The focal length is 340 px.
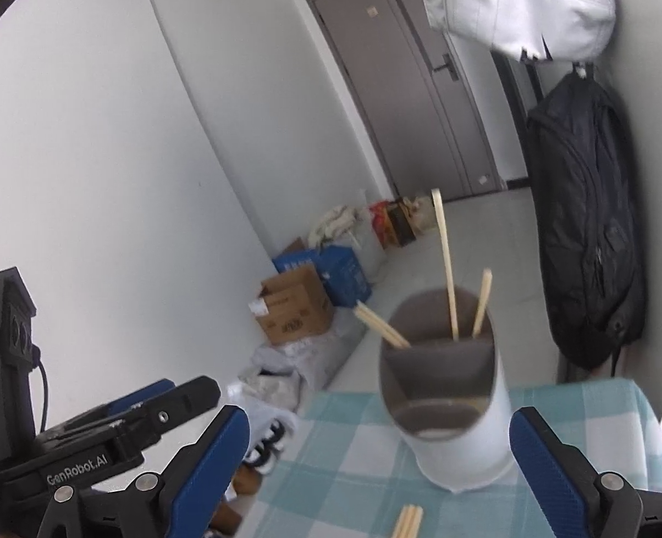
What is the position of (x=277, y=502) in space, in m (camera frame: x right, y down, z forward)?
(-0.077, 0.284, 0.348)

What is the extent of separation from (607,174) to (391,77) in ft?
7.44

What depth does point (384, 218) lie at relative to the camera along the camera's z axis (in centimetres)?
202.5

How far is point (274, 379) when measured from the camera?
1.22m

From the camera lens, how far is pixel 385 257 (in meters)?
1.86

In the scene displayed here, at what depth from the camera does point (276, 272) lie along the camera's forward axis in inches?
60.59

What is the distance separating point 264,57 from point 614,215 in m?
1.98

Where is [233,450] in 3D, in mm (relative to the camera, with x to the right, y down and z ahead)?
(-32, 55, 92)

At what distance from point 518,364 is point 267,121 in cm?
162.6

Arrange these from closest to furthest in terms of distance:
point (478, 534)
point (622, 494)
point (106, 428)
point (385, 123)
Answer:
point (622, 494), point (106, 428), point (478, 534), point (385, 123)

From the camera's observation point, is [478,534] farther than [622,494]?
Yes

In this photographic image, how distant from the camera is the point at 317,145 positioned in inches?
79.89

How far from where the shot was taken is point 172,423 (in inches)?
5.40

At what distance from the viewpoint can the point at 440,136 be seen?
225.2cm

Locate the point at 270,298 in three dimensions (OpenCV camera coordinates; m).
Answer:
(-0.227, 0.107, 1.261)

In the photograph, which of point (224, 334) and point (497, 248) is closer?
point (224, 334)

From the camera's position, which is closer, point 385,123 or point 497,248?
point 497,248

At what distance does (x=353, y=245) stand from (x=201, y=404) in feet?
4.85

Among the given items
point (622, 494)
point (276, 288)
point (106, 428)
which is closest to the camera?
point (622, 494)

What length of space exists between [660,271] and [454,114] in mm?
2184

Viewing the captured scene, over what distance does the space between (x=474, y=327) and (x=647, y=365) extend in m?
0.37

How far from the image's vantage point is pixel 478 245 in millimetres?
1618

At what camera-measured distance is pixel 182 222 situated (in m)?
1.18
